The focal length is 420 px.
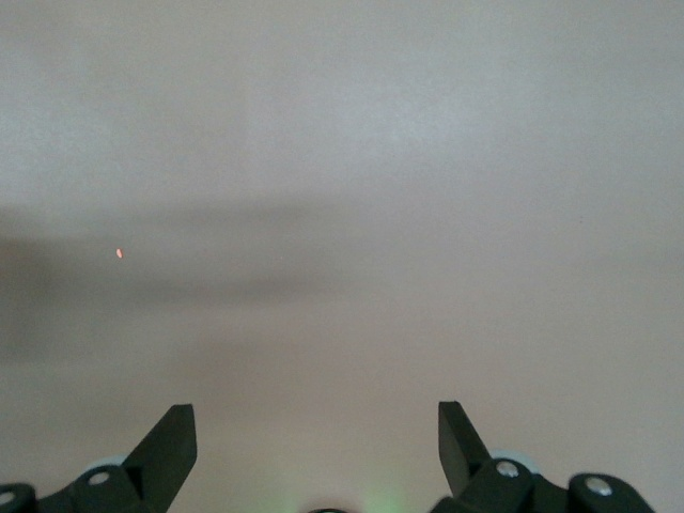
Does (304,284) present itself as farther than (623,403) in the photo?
No

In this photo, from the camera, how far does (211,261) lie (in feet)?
1.951

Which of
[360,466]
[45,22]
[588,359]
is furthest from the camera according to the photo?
[360,466]

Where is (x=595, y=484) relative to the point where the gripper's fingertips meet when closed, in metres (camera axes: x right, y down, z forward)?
(0.069, -0.007, -0.069)

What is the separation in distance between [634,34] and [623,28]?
0.017m

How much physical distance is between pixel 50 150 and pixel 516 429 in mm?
809

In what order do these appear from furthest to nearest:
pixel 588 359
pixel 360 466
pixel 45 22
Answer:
pixel 360 466 → pixel 588 359 → pixel 45 22

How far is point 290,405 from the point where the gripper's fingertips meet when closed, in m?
0.525

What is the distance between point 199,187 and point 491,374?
20.42 inches

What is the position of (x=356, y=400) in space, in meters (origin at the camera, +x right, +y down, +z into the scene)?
(0.018, 0.225, 0.653)

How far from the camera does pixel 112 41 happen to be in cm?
52.2

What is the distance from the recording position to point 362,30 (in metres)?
0.523

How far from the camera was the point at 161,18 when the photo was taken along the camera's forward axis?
0.516 metres

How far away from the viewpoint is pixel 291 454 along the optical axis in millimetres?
676

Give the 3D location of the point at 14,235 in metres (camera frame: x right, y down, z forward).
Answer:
(-0.468, -0.032, 0.580)

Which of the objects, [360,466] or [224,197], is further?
[360,466]

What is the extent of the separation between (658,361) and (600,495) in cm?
71.4

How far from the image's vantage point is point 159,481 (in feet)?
0.399

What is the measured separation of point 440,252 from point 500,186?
0.404ft

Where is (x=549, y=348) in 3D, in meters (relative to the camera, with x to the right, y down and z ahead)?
(0.318, 0.141, 0.636)

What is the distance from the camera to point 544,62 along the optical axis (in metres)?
0.535

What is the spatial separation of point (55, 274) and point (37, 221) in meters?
0.078

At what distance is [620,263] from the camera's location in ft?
1.982

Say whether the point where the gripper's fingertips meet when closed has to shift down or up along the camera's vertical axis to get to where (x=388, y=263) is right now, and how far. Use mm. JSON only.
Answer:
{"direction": "up", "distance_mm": 52}

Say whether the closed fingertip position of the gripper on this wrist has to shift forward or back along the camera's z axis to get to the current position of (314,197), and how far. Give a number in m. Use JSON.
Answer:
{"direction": "forward", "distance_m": 0.410}

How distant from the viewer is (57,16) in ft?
1.686

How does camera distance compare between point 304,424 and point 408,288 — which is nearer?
point 408,288
